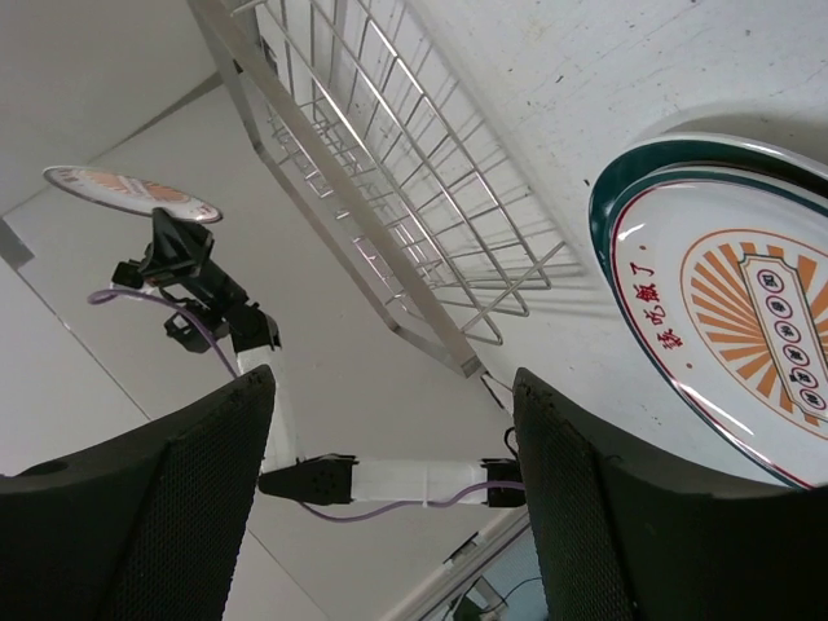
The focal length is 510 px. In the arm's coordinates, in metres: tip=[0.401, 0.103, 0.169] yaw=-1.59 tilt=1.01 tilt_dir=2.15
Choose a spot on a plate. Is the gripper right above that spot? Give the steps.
Plate: at (712, 251)
Going straight down, the gripper lands at: (770, 95)
Offset right in the image: about 0.035 m, ignoring height (the point only appears left of the landing spot because of the viewpoint)
Offset up in the image: about -0.064 m
Image right, in the arm's axes = (cos(yaw), sin(yaw)) = (cos(-1.59), sin(-1.59)) = (-0.019, -1.000)
Image up, in the arm's axes = (-sin(yaw), cos(yaw)) = (1.000, -0.019)
Move = offset right * image right + offset up * image up = 0.035 * (-0.019, -1.000) + (-0.064) * (1.000, -0.019) = (-0.065, -0.034) m
Target = tip + move = (0.401, 0.103) + (-0.065, -0.034) = (0.336, 0.069) m
Distance to move = sqrt((-0.065)^2 + (-0.034)^2) = 0.073 m
Lined up (within 0.02 m)? 0.073 >= 0.02, so no
